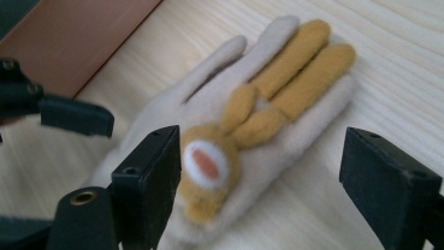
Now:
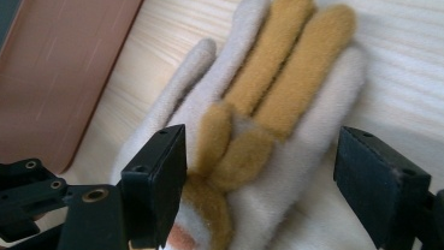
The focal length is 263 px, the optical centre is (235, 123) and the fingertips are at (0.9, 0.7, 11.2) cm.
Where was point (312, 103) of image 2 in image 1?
[315, 103]
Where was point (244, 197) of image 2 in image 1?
[253, 155]
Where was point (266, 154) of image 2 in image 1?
[278, 128]
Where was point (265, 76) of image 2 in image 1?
[286, 75]
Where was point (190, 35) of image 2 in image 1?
[218, 28]
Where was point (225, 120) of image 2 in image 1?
[251, 97]
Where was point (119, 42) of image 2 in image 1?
[147, 13]
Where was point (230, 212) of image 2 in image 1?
[240, 163]
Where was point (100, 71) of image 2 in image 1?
[122, 32]
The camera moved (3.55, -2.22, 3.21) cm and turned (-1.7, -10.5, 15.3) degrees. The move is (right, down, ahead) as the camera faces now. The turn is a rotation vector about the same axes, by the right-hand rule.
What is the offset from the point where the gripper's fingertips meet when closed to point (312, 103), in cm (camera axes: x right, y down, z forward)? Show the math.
Same point in image 1: (315, 103)
Lens distortion: small
Without the rotation = (315, 103) rotated by (1.7, 10.5, -15.3) degrees = (361, 65)
Parallax in x = 361 - 312 = 49 px
Pixels from centre = 361 - 235 = 126 px
Depth = (focal length * move right - pixels from centre * move ahead) / parallax = (263 * 3.55 - 126 * 3.21) / 49 = (933.65 - 404.46) / 49 = 529.19 / 49 = 10.8 cm
Right of the camera = (x - centre x) * depth / focal length = (312 - 235) * 10.8 / 263 = 3.2 cm
Down from the camera = (y - centre y) * depth / focal length = (103 - 123) * 10.8 / 263 = -0.8 cm
From the fingertips = (right, down, depth) - fingertips = (3.2, -0.8, 10.8) - (0.9, 0.7, 11.2) = (2.3, -1.5, -0.4) cm
Between the fingers? maybe
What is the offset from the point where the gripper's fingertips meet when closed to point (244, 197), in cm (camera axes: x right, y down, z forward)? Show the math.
Same point in image 1: (253, 155)
Lens distortion: small
Without the rotation = (253, 155) rotated by (1.7, 10.5, -15.3) degrees = (309, 135)
Parallax in x = 309 - 244 = 65 px
Pixels from centre = 309 - 235 = 74 px
Depth = (focal length * move right - pixels from centre * move ahead) / parallax = (263 * 3.55 - 74 * 3.21) / 65 = (933.65 - 237.54) / 65 = 696.11 / 65 = 10.7 cm
Right of the camera = (x - centre x) * depth / focal length = (244 - 235) * 10.7 / 263 = 0.4 cm
Down from the camera = (y - centre y) * depth / focal length = (197 - 123) * 10.7 / 263 = 3.0 cm
From the fingertips = (right, down, depth) - fingertips = (0.4, 3.0, 10.7) - (0.9, 0.7, 11.2) = (-0.5, 2.3, -0.5) cm
Between the fingers? no
